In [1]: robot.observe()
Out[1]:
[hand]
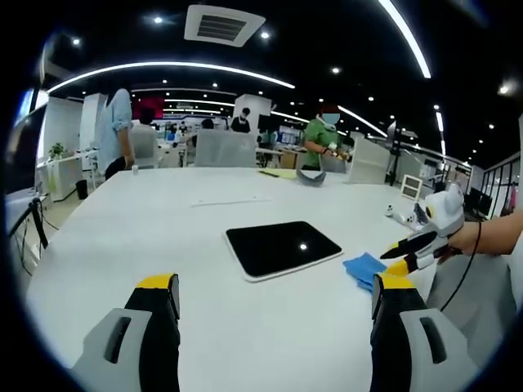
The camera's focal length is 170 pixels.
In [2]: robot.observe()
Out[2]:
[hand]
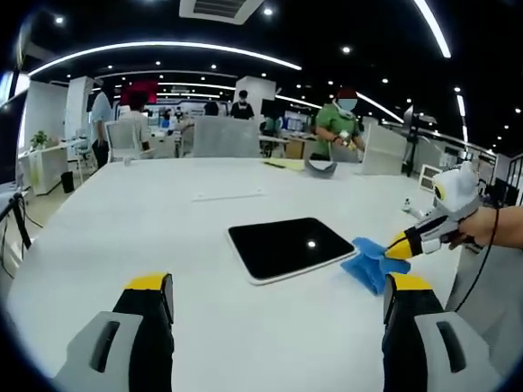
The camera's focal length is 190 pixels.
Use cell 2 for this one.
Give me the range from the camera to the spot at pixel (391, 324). 5.2 cm
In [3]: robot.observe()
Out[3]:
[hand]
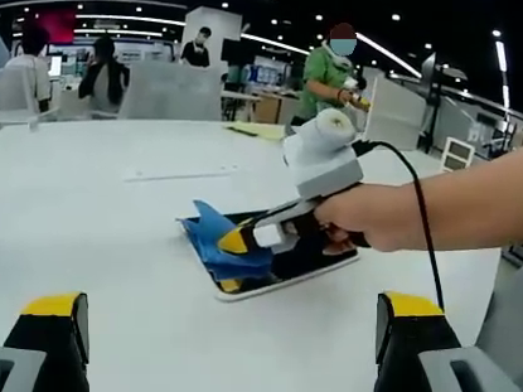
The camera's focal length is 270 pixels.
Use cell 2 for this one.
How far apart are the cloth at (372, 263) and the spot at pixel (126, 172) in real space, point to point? 91.7 cm
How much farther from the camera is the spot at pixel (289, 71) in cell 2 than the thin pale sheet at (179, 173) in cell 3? 444.0 cm
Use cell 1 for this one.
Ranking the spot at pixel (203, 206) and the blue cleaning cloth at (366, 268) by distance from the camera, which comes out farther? the spot at pixel (203, 206)
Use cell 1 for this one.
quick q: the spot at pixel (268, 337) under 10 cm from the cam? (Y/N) N
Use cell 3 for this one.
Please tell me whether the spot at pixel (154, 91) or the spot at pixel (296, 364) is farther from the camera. the spot at pixel (154, 91)
